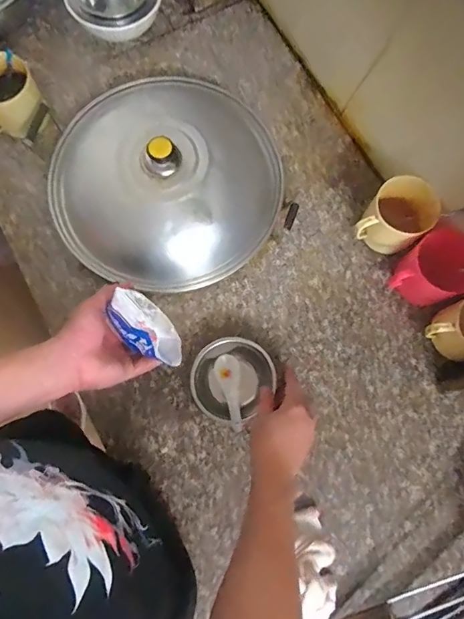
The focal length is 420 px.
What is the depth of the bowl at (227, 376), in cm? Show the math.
Opposite edges: (261, 347), (202, 412)
Real size: about 13.5 cm
Apparent size = sqrt((261 - 202)^2 + (412 - 347)^2) = 88 px
Distance = focal length * real size / apparent size = 420 * 13.5 / 88 = 64.4 cm
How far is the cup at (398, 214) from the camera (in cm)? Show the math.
Opposite edges: (424, 181), (372, 250)
Real size: about 13.9 cm
Apparent size = sqrt((424 - 372)^2 + (250 - 181)^2) = 86 px
Distance = focal length * real size / apparent size = 420 * 13.9 / 86 = 67.9 cm
